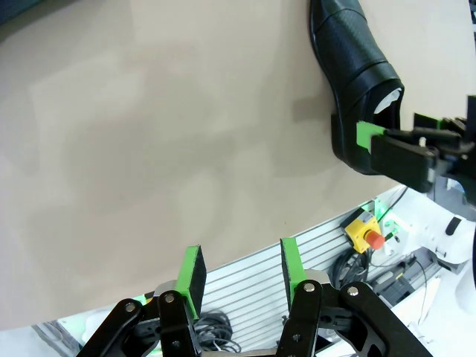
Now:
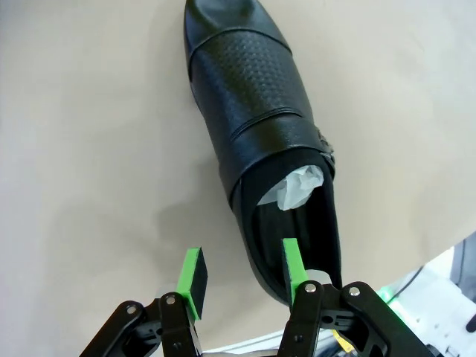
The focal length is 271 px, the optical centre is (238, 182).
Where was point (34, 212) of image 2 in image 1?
[170, 121]
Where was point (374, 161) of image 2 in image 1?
hidden
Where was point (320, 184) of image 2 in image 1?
[396, 99]
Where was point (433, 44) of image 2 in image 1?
[428, 28]
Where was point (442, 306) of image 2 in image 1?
[428, 213]
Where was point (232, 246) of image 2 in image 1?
[321, 144]
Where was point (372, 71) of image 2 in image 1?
[396, 41]
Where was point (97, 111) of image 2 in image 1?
[243, 40]
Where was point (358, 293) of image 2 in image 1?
on the gripper
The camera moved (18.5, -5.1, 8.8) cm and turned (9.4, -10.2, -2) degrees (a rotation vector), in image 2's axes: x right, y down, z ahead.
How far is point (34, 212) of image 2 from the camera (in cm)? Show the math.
Same point in image 1: (170, 121)
Lens distortion: too large to triangulate
Estimated depth ≈ 21.7 cm
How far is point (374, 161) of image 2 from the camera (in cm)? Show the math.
Same point in image 1: hidden, so can't triangulate
Estimated depth ≈ 25.5 cm
